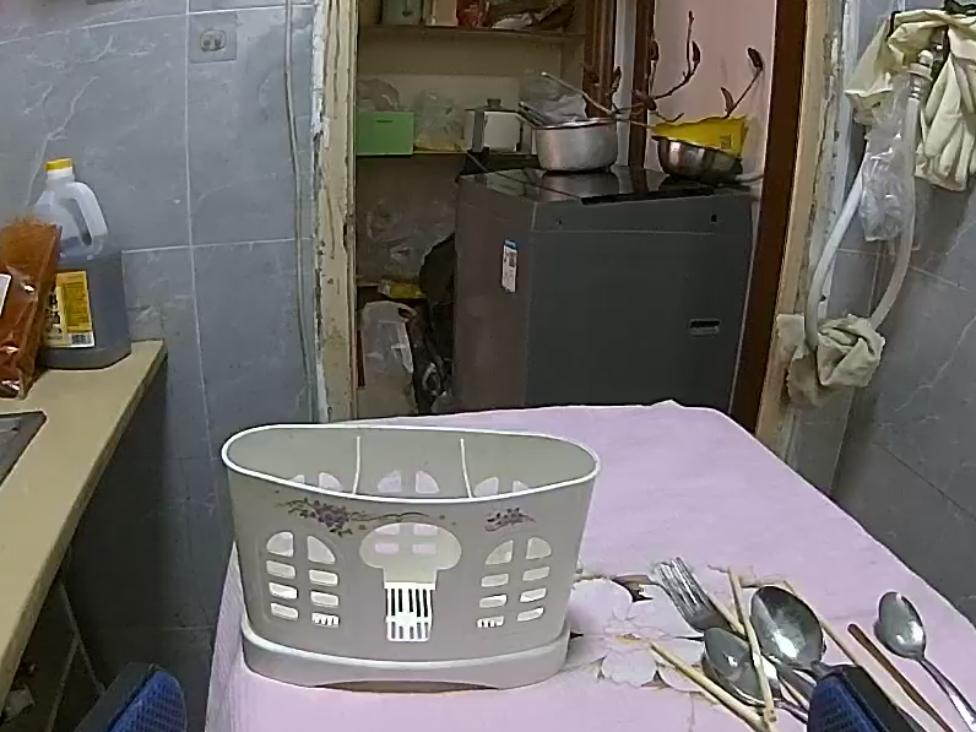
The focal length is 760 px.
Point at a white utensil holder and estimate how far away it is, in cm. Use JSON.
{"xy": [402, 552], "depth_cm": 35.5}
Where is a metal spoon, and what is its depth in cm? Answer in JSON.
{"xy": [900, 629], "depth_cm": 41.9}
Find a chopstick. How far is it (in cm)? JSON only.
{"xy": [662, 651], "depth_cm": 42.7}
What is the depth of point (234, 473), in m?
0.343
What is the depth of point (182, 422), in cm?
96.3
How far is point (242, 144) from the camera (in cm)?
83.1
